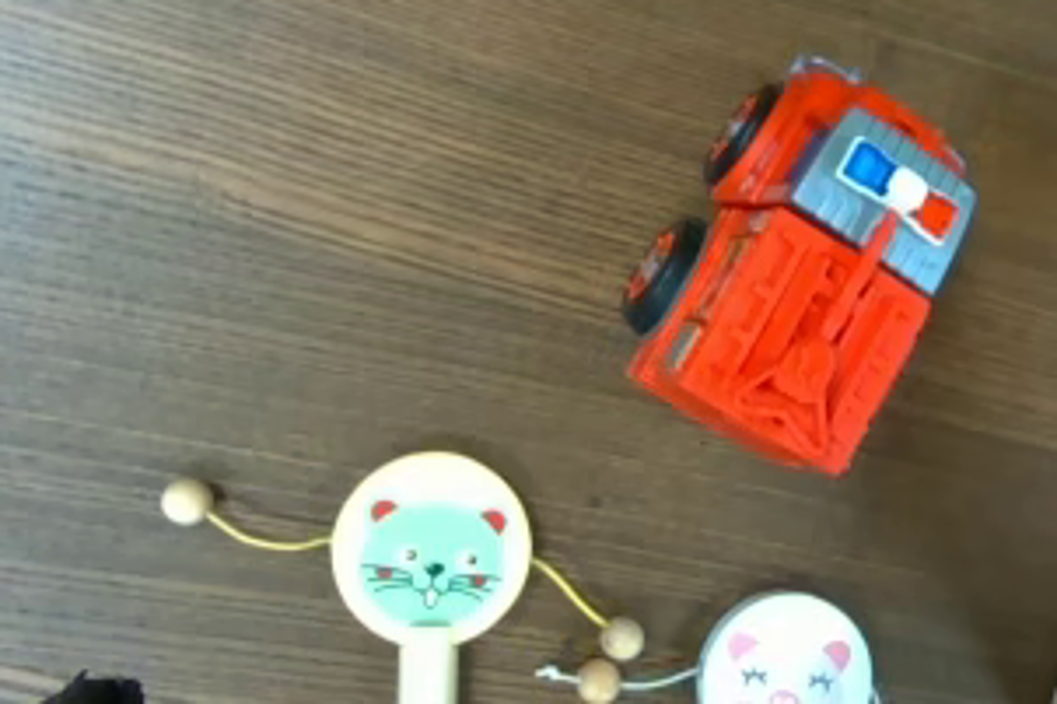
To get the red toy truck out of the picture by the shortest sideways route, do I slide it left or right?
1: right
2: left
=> 1: right
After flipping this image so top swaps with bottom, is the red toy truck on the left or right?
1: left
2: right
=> 2: right
